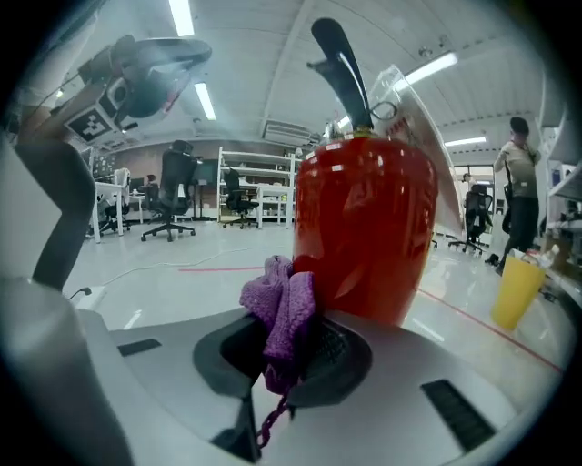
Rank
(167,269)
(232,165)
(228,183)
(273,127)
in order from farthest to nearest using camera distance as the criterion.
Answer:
(232,165) → (273,127) → (228,183) → (167,269)

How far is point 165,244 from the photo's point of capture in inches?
43.32

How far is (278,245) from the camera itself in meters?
1.33

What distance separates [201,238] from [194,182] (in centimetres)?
265.7

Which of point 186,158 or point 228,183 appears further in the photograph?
point 228,183

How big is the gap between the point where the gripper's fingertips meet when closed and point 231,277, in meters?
0.65

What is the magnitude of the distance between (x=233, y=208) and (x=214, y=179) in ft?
5.75

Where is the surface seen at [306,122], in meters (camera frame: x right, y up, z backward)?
(0.469, 2.988, -3.002)

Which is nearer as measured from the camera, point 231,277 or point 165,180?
point 231,277

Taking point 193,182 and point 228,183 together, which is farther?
point 193,182

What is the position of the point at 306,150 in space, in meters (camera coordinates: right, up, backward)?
(0.593, 2.833, -4.128)

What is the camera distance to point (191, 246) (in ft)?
3.67

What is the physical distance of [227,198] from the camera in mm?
2257

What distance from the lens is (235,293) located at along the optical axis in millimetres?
538

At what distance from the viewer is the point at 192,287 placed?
531 mm

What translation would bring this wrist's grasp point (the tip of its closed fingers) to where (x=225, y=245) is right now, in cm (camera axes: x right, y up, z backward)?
(-59.2, -4.2, -112.0)

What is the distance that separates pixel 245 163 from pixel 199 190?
4.962ft

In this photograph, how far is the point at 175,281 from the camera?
54.3 cm

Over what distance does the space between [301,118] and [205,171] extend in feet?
9.41

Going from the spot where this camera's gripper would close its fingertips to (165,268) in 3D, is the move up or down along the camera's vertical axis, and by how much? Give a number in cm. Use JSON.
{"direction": "down", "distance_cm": 14.7}

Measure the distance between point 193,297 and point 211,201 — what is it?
3.65m

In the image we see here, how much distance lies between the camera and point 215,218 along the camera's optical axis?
350.9cm

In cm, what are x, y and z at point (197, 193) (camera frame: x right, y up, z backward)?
(-247.7, 113.6, -322.4)

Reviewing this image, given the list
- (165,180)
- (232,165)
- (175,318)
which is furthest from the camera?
(232,165)

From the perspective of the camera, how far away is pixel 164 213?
1.20m

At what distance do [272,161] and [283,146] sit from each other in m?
0.77
